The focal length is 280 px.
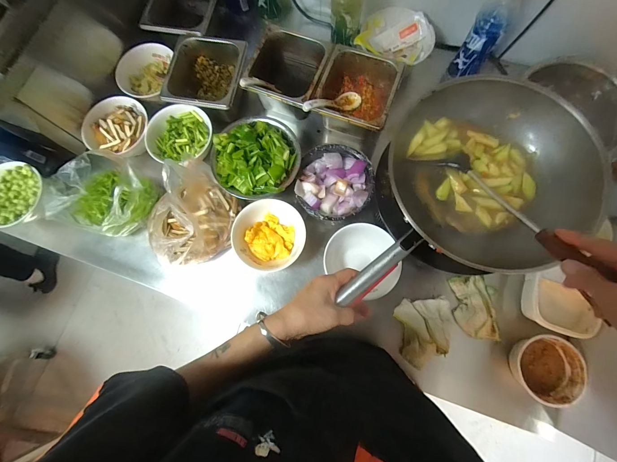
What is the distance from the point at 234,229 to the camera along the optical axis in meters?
0.553

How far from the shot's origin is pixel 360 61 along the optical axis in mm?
625

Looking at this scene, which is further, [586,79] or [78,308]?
[78,308]

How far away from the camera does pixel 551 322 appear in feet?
1.718

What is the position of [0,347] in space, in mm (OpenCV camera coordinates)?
(-1576, 596, 1447)

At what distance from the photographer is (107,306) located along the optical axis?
1.432 m

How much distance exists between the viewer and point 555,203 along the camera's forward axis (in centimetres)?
47.5

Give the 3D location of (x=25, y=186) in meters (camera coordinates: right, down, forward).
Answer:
(-0.628, -0.099, 0.626)

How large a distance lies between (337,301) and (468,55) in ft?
1.990

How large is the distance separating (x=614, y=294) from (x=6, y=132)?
0.989 meters

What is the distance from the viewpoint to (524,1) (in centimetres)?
56.5

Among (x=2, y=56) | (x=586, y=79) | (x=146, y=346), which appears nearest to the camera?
(x=2, y=56)

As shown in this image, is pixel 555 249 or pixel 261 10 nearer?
pixel 555 249

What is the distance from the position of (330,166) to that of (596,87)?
555 millimetres

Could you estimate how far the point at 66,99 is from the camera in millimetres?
587

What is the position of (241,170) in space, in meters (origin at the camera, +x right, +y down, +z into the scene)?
(-0.131, -0.120, 0.557)

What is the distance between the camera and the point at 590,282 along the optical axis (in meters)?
0.275

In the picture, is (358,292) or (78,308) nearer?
(358,292)

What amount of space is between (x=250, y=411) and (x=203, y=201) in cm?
45.0

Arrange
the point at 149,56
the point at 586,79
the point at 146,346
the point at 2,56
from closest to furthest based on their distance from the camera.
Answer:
1. the point at 2,56
2. the point at 586,79
3. the point at 149,56
4. the point at 146,346

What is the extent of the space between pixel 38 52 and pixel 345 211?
63.9 cm

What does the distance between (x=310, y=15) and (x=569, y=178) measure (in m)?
0.719

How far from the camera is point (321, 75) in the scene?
59.8 centimetres
